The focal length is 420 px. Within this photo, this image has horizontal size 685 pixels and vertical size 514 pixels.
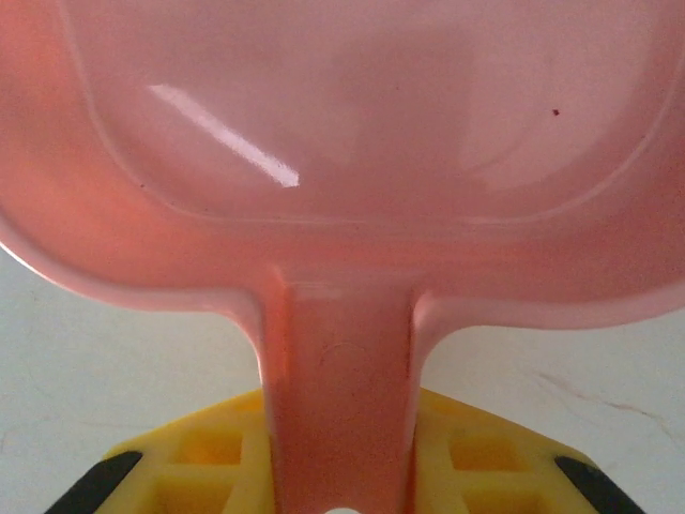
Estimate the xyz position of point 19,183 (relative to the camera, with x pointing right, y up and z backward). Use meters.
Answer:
(-0.060, 0.014, -0.077)

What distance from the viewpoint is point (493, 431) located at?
73 mm

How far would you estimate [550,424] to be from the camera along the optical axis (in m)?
0.11

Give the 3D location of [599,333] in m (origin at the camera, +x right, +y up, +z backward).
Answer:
(0.066, -0.019, -0.106)

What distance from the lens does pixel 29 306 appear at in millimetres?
108

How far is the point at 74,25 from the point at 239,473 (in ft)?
0.32

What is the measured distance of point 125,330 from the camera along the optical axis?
109mm

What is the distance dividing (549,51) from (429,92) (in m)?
0.03

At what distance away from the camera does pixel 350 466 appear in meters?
0.07

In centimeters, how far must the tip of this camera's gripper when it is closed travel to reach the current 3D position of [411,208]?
4.8

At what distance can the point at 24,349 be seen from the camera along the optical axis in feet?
0.37

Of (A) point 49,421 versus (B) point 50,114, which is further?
(A) point 49,421

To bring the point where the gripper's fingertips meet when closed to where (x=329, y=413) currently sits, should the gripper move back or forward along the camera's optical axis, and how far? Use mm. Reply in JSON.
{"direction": "back", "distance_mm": 23}

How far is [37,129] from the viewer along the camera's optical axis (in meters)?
0.09

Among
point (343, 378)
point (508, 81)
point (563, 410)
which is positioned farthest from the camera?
point (563, 410)

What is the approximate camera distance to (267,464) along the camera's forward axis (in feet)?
0.21

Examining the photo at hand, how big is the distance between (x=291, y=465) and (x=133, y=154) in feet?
0.25

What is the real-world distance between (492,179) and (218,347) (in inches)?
3.14

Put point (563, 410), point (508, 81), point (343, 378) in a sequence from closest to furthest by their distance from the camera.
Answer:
point (343, 378)
point (508, 81)
point (563, 410)

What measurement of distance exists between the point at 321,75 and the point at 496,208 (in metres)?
0.05

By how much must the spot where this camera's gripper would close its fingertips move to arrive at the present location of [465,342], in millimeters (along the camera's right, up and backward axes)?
(30, 12, -13)

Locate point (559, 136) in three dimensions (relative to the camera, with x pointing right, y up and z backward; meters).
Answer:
(0.049, 0.027, -0.094)

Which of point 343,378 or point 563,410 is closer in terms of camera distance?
point 343,378

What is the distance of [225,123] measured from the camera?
0.316ft

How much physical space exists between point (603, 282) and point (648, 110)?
0.05 meters

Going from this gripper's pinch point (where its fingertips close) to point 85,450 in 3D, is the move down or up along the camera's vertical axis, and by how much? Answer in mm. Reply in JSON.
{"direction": "down", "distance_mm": 22}

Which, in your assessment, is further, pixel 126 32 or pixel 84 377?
pixel 84 377
